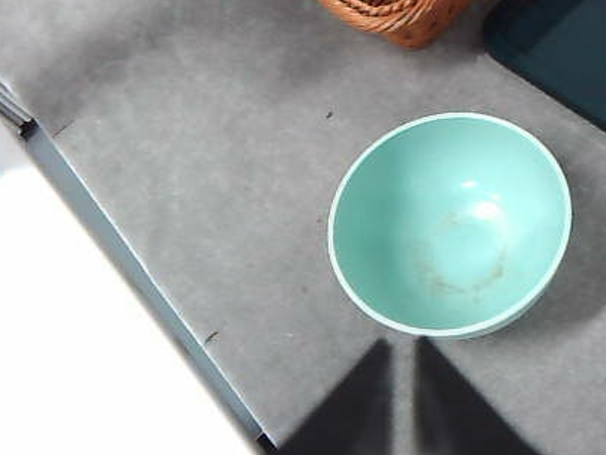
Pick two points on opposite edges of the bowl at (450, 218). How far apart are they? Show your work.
Real span ≈ 12.0 cm
Edges: (329, 225), (570, 225)
Span in pixels = 570 - 329 = 241 px
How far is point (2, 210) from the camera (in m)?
0.479
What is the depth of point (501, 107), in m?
0.415
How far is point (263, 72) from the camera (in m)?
0.477
